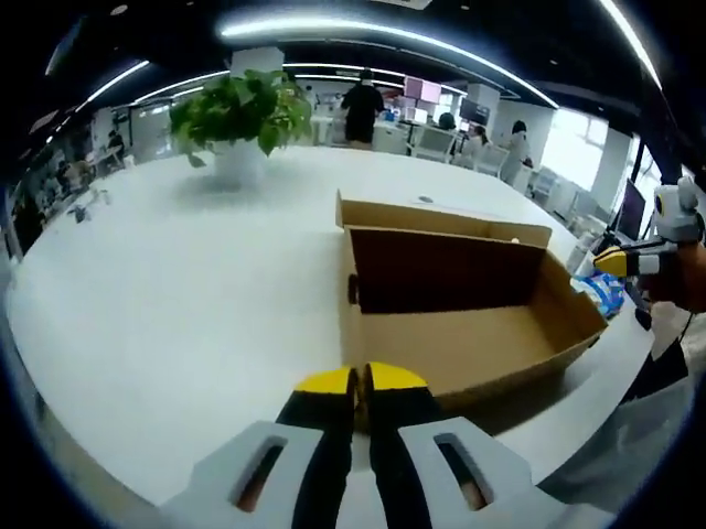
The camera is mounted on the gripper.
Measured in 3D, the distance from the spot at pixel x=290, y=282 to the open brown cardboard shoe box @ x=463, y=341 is 21.1 cm.
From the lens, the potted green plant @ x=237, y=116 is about 35.0 cm away.
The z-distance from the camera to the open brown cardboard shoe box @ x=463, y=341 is 22.3 cm.
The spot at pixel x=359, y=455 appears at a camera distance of 13.2 cm.
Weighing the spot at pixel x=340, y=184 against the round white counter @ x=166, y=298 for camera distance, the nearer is the round white counter @ x=166, y=298.
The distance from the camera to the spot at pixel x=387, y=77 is 468.3 cm.
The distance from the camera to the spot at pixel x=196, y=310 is 21.3 cm.
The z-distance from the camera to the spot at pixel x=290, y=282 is 27.3 cm.
